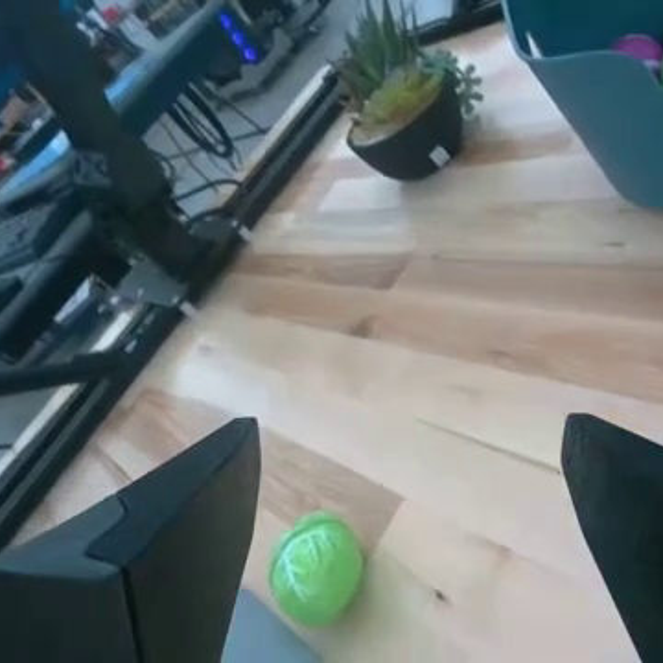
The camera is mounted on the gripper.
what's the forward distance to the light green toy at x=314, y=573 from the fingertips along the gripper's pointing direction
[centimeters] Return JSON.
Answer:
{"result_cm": 12.7}
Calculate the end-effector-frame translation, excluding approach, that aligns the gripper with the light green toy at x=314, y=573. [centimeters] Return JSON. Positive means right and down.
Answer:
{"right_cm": -3.0, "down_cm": 14.8}
